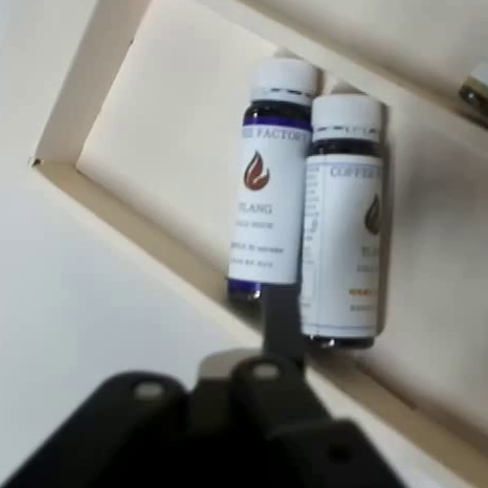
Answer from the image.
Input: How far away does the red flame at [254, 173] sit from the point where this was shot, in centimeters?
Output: The red flame at [254, 173] sits about 25.8 centimeters away.
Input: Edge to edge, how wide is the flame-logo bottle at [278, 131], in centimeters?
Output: It's about 2.3 centimeters across.
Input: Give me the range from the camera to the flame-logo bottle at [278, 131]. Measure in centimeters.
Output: That's 25.2 centimeters.
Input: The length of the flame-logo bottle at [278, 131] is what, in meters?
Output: It's 0.083 meters long.
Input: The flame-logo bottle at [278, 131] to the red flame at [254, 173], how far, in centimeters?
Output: Looks like 1.7 centimeters.
